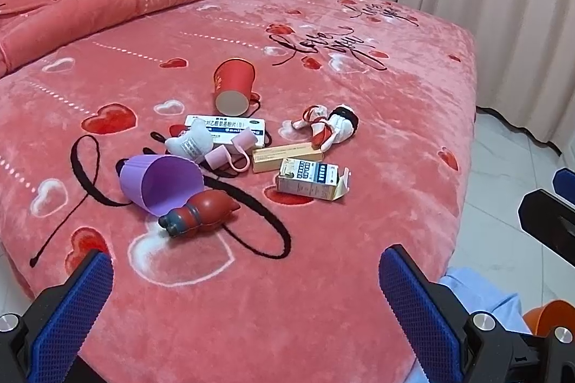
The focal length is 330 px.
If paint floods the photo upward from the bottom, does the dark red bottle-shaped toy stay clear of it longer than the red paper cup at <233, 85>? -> No
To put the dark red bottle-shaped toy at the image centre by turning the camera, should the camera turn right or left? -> Left
